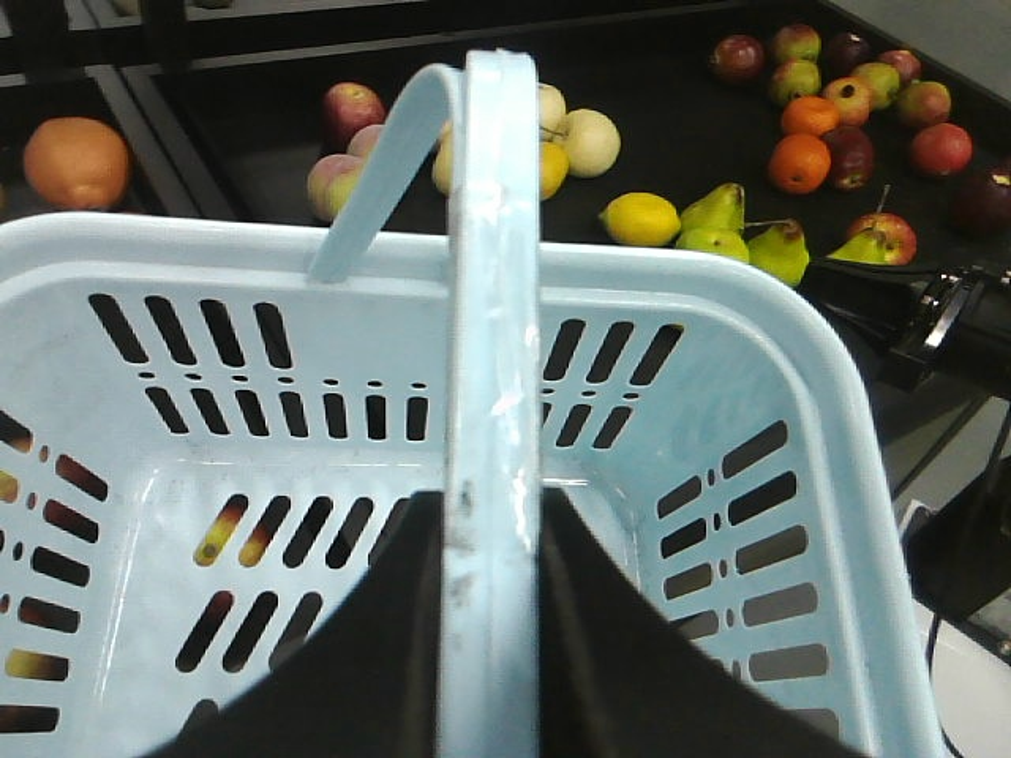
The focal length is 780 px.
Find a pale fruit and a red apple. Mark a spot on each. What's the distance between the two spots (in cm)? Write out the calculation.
Pale fruit: pixel (588, 135), depth ≈ 94.4 cm
Red apple: pixel (353, 106), depth ≈ 90.7 cm
Difference across the image ≈ 27.9 cm
Depth difference = 94.4 - 90.7 = 3.7 cm
Total distance = √(difference across the image² + depth difference²) = √(27.9² + 3.7²) = 28.1 cm
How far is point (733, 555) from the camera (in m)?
0.27
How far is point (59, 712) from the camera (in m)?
0.28
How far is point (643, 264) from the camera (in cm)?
24.3
